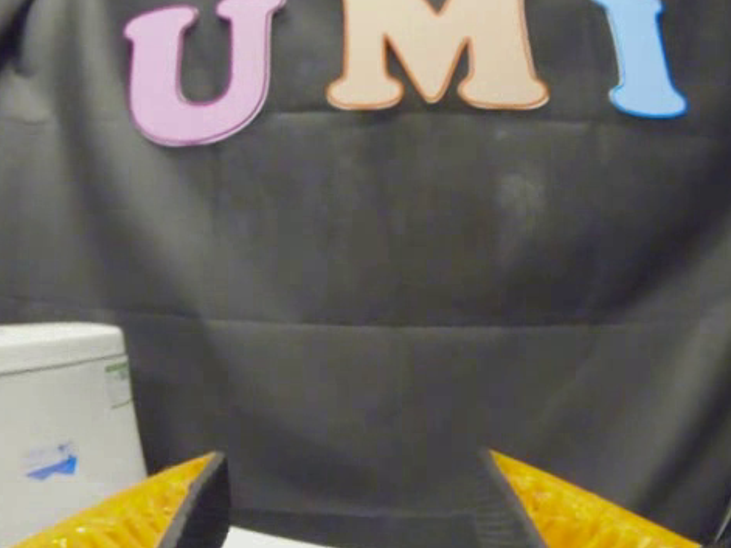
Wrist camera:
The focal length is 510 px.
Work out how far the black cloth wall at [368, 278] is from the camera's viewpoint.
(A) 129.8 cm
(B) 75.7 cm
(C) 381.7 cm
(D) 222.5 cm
B
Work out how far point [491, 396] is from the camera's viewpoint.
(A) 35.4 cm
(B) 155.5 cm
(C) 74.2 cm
C
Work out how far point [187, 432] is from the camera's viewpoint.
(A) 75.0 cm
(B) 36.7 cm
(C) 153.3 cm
A
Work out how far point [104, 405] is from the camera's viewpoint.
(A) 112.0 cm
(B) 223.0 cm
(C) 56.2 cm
C
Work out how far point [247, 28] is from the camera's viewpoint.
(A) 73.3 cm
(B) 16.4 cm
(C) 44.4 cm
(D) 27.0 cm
A
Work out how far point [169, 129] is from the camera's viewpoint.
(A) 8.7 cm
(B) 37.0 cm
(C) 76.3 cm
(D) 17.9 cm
C
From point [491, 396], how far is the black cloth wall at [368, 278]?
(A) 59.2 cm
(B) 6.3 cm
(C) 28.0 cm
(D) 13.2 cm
C
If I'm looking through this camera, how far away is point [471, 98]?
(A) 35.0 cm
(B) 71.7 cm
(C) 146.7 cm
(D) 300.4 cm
B
